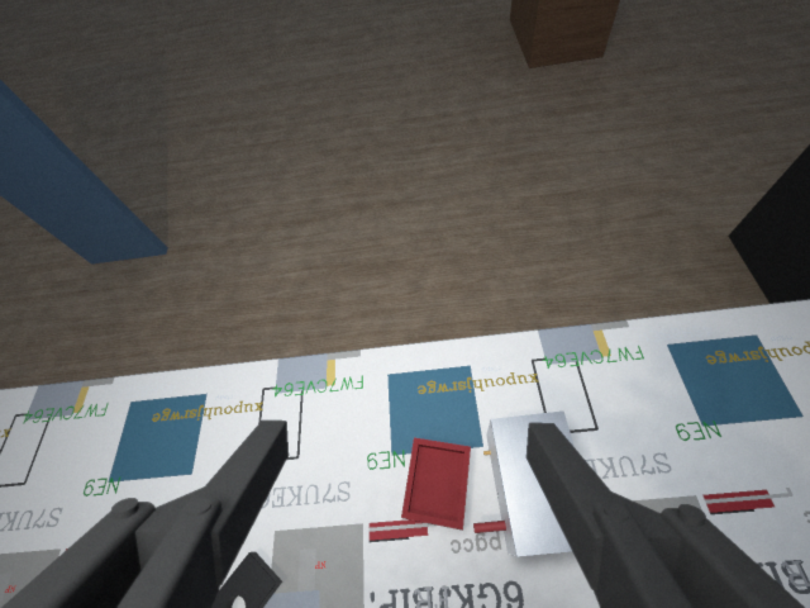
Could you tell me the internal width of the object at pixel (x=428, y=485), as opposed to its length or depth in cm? 5.0
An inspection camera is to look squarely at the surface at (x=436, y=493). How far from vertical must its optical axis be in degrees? 0
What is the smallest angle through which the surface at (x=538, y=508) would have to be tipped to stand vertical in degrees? 90
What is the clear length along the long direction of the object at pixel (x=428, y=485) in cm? 6.7
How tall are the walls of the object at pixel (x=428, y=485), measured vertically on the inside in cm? 1.2
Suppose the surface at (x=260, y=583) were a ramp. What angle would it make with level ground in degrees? 0
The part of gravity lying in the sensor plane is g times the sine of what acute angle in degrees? 31
